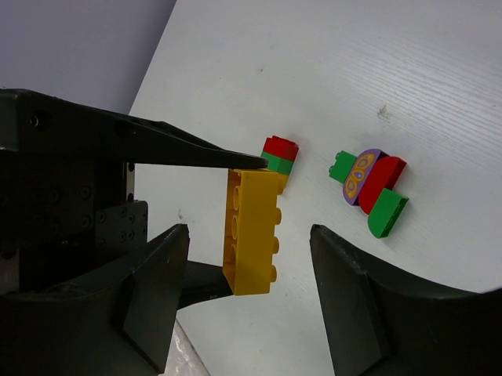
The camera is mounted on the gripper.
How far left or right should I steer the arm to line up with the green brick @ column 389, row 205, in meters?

The lateral shift required before the jaws line up with the green brick @ column 389, row 205 is 0.135 meters right.

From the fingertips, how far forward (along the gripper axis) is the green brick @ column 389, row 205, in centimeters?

The remaining forward travel before the fingers are even with the green brick @ column 389, row 205 is 9.9 centimeters.

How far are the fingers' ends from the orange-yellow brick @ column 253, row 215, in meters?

Measured from the fingertips, the orange-yellow brick @ column 253, row 215 is 0.008 meters away.

